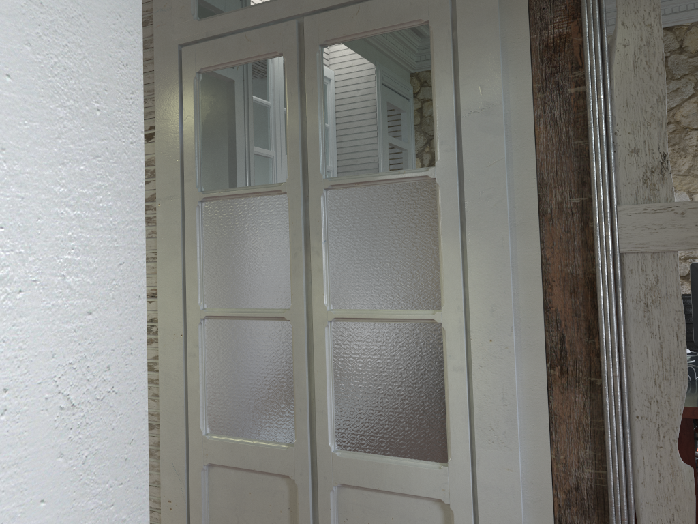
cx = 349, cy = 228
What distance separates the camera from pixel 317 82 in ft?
6.30

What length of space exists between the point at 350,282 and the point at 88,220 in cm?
154

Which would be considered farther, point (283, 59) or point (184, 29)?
point (184, 29)

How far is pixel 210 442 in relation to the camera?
2.07 metres

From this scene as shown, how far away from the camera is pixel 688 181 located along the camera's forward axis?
3.97 meters

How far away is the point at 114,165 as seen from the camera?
35cm

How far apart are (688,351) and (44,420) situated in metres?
3.49

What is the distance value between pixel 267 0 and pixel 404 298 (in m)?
1.10

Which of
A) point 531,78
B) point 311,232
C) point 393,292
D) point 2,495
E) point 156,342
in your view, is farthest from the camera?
point 156,342

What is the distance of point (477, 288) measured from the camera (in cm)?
166

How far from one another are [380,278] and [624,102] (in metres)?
0.82

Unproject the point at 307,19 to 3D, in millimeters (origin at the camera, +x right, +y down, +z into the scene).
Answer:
(-133, -672, 1945)

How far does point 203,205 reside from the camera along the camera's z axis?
2134 mm

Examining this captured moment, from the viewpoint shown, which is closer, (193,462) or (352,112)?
(352,112)

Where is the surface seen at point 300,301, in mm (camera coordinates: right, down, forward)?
(-155, 232, 1922)

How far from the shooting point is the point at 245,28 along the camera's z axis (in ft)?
6.78

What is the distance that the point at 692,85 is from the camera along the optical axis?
3980 millimetres

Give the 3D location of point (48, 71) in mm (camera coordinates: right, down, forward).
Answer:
(-157, -82, 316)

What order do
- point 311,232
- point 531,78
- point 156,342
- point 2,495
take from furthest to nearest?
point 156,342, point 311,232, point 531,78, point 2,495

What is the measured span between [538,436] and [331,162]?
99 centimetres

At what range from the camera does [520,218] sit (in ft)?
5.35

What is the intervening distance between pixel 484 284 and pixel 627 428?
1.62 feet

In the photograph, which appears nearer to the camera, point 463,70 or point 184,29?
point 463,70
